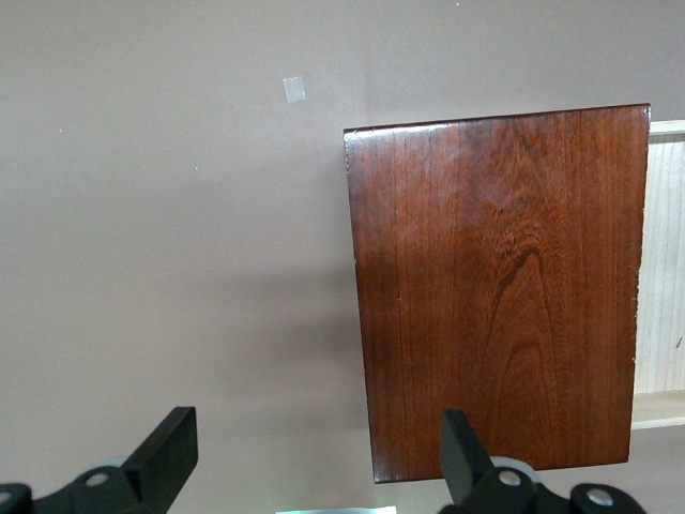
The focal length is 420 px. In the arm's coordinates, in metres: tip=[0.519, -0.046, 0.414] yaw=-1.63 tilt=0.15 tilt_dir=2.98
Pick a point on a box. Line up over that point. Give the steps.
Box: pixel (504, 290)
Where the gripper would land: (342, 235)
Offset right in the image ≈ 0.151 m
Offset up in the image ≈ -0.016 m
Image right, in the arm's axes = (cos(yaw), sin(yaw)) = (cos(-1.63), sin(-1.63)) = (-0.059, -0.998)
Image up, in the arm's axes = (-sin(yaw), cos(yaw)) = (0.998, -0.059)
Move = offset right × image right + offset up × image up = 0.151 × (-0.059, -0.998) + (-0.016) × (0.998, -0.059) = (-0.025, -0.150) m
New position = tip + move = (0.519, -0.046) + (-0.025, -0.150) = (0.494, -0.196) m
Length of the move = √((-0.025)² + (-0.150)²) = 0.152 m
Lined up to begin with (within 0.02 m)? 0.152 ≥ 0.02, so no
